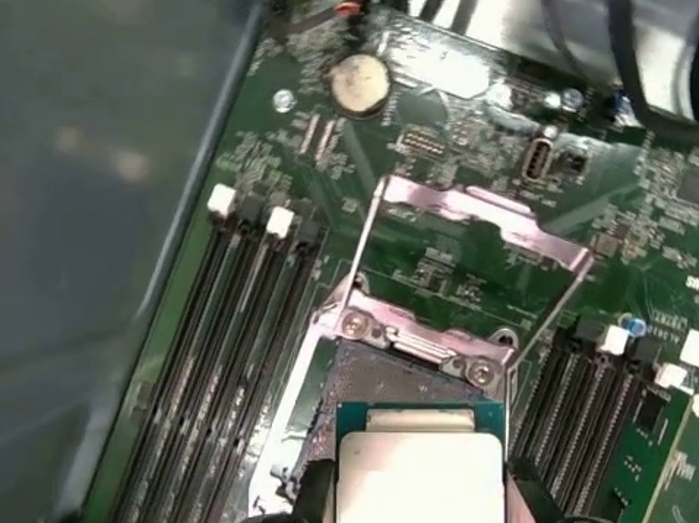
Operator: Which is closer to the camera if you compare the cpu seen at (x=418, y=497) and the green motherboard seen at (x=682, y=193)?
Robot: cpu
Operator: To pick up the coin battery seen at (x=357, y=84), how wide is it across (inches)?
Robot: 0.8
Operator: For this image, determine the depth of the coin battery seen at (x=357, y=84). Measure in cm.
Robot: 20.1
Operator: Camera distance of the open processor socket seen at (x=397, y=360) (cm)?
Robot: 20.1
